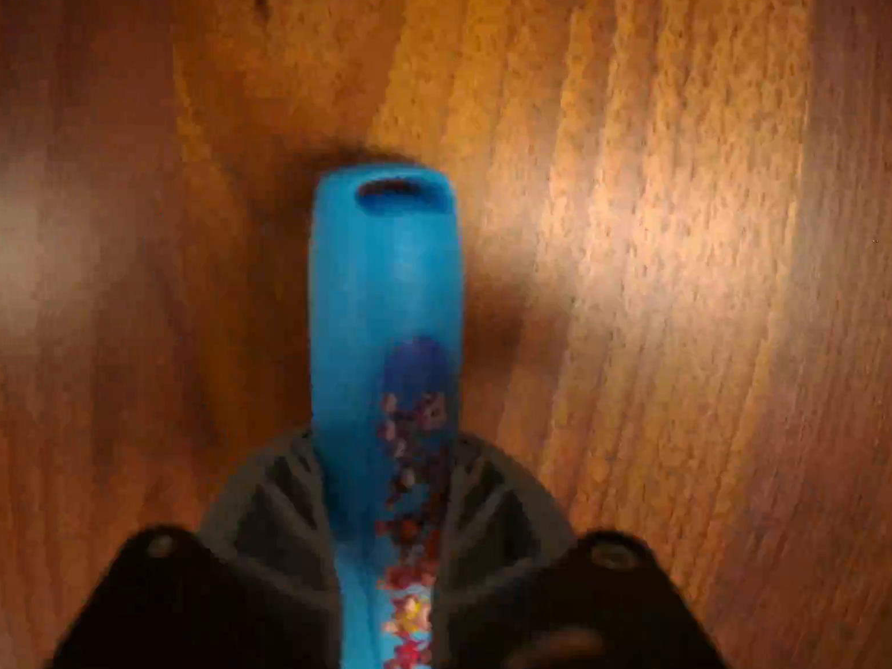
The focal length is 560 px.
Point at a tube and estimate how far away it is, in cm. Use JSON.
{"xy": [385, 295], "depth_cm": 8.4}
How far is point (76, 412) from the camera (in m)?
0.119
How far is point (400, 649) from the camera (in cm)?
10.1
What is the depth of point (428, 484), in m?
0.095
